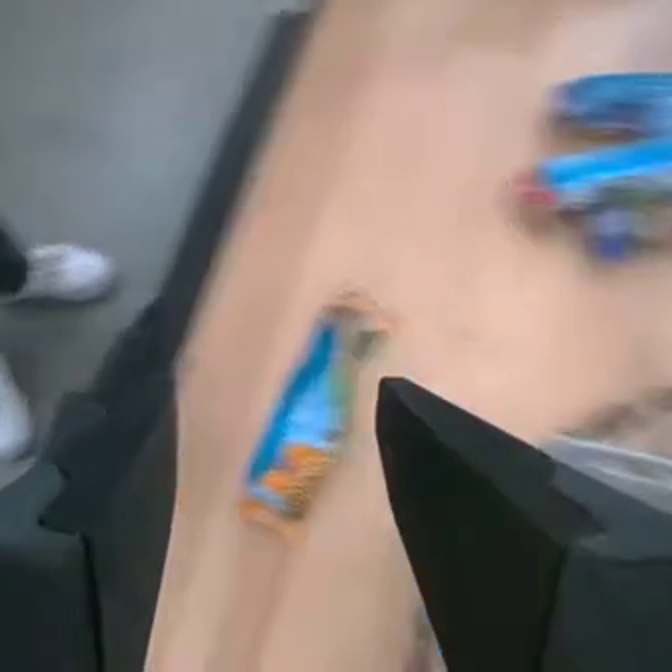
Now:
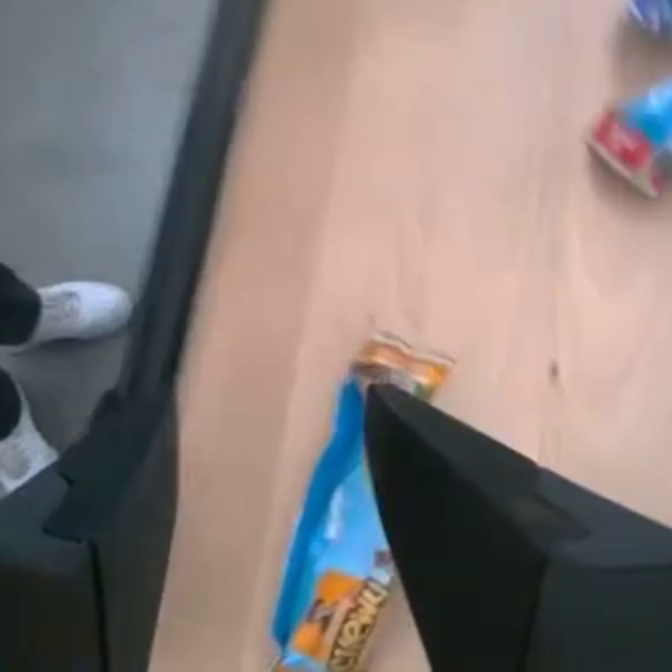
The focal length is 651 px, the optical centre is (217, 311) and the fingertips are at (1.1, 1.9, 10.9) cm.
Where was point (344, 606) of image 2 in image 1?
[303, 464]
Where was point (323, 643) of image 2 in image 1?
[286, 484]
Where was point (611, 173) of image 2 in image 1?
[524, 209]
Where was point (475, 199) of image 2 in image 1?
[431, 212]
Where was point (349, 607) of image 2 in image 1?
[306, 465]
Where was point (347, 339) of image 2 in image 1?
[327, 292]
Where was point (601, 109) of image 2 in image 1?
[523, 165]
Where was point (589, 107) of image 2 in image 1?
[517, 162]
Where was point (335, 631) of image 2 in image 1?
[295, 477]
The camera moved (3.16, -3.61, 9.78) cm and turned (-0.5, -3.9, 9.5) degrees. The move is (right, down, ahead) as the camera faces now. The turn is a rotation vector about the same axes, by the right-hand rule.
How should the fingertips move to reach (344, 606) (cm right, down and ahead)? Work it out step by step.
Match in image 1: (303, 464)
Lens distortion: small
With the camera's turn undone = (303, 464) rotated by (0.5, 3.9, -9.5) degrees = (372, 440)
Parallax in y = 440 - 606 = -166 px
Pixels from centre = 440 - 311 = 129 px
Depth = (focal length · move down - pixels from centre · move ahead) / parallax = (651 · (-3.61) - 129 · 9.78) / (-166) = (-2350.11 - 1261.62) / (-166) = -3611.73 / (-166) = 21.8 cm
Right of the camera = (x - centre x) · depth / focal length = (344 - 217) · 21.8 / 651 = 4.3 cm
Down from the camera = (y - centre y) · depth / focal length = (606 - 311) · 21.8 / 651 = 9.9 cm
From the fingertips = (right, down, depth) - fingertips = (4.3, 9.9, 21.8) - (1.1, 1.9, 10.9) = (3.2, 8.0, 10.9) cm
Between the fingers? no
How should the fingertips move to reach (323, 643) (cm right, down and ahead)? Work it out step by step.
Match in image 1: (286, 484)
Lens distortion: small
With the camera's turn undone = (286, 484) rotated by (0.5, 3.9, -9.5) degrees = (358, 462)
Parallax in y = 462 - 643 = -181 px
Pixels from centre = 462 - 311 = 151 px
Depth = (focal length · move down - pixels from centre · move ahead) / parallax = (651 · (-3.61) - 151 · 9.78) / (-181) = (-2350.11 - 1476.78) / (-181) = -3826.89 / (-181) = 21.1 cm
Right of the camera = (x - centre x) · depth / focal length = (323 - 217) · 21.1 / 651 = 3.4 cm
Down from the camera = (y - centre y) · depth / focal length = (643 - 311) · 21.1 / 651 = 10.8 cm
From the fingertips = (right, down, depth) - fingertips = (3.4, 10.8, 21.1) - (1.1, 1.9, 10.9) = (2.3, 8.9, 10.2) cm
Between the fingers? no
